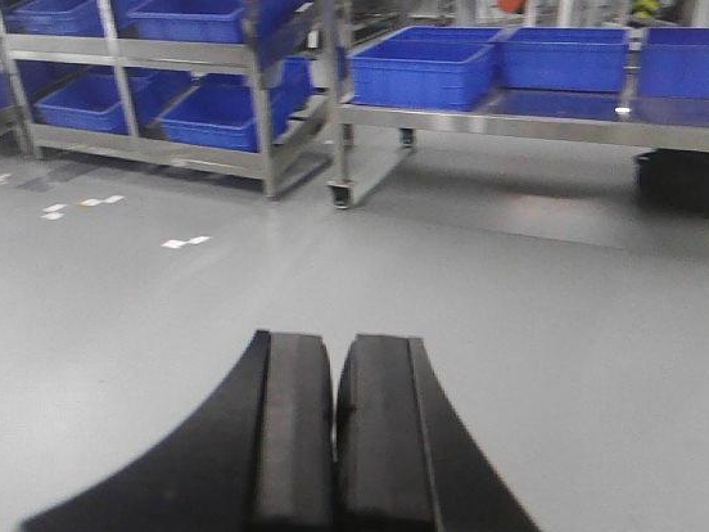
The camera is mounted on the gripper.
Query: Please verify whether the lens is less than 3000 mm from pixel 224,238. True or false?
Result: true
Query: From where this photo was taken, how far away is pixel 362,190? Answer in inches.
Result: Roughly 93.5 in from the viewpoint.
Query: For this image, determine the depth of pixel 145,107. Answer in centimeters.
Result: That's 259.0 cm.
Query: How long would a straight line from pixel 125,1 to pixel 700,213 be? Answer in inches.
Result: Around 87.1 in.
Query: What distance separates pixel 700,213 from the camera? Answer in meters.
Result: The depth is 2.073 m.
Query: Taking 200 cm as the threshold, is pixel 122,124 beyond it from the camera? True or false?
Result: true
